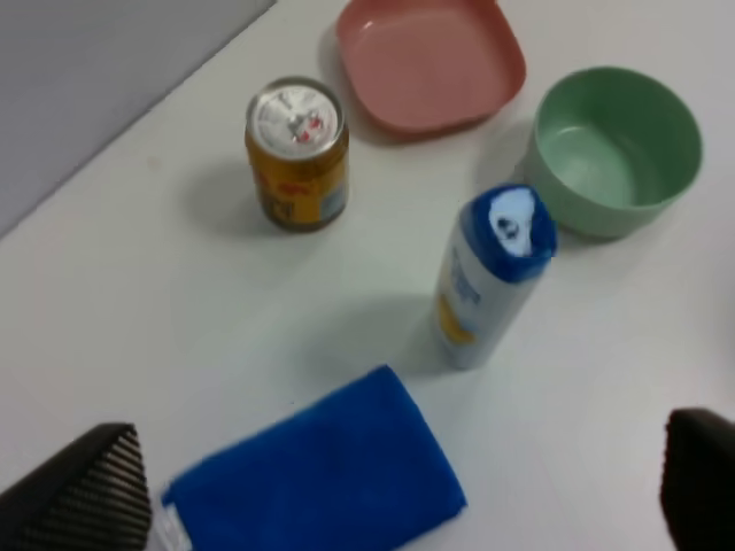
Q1. Where in the image can you see a can? Not visible? Then just say NOT_FOUND.
A1. [296, 155]

Q2. At which pixel can you see the white bottle, and how far away, in inches? Not visible? Then just say NOT_FOUND.
A2. [493, 281], 13 inches

Q3. For this image, determine the depth of the blue cloth at [323, 471]. Round it. Not visible? Then just say NOT_FOUND.
A3. Approx. 15 inches.

